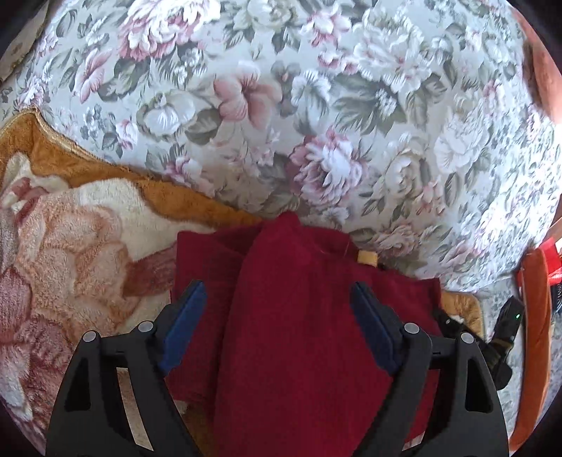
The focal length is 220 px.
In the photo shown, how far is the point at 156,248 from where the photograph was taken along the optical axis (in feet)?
0.59

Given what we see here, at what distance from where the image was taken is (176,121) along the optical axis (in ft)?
0.59

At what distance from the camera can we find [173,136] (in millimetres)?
189

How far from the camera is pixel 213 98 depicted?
17.1cm

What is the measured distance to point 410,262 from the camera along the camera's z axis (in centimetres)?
30.1

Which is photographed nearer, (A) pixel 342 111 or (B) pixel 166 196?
(A) pixel 342 111

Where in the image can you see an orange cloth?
(534, 334)

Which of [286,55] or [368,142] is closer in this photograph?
[286,55]

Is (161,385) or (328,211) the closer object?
(161,385)

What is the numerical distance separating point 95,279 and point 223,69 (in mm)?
222

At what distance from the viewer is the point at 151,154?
7.96 inches

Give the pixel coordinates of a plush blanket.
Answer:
[70,246]

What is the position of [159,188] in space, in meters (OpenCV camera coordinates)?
(-0.125, -0.044, 0.200)

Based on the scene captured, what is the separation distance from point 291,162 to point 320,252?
0.10 metres

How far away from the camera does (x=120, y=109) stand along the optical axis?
0.531 ft

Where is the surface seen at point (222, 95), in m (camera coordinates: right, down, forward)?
(-0.052, -0.126, 0.170)

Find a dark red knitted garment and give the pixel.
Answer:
[292,316]

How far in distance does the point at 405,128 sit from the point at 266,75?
0.16 meters

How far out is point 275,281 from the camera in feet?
0.54

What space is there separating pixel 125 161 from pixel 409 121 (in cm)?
33.5
